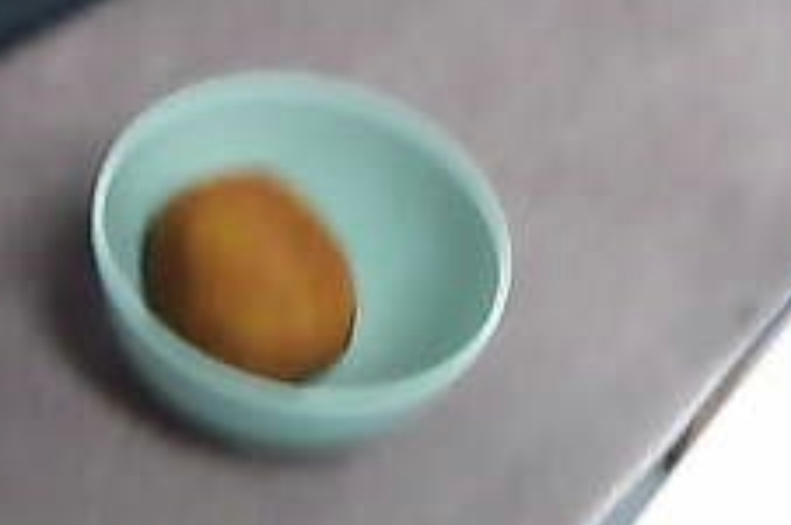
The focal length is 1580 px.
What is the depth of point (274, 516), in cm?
45.7
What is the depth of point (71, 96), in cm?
53.6
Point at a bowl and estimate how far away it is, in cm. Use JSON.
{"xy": [414, 211], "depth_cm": 49.9}
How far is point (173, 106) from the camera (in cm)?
46.8
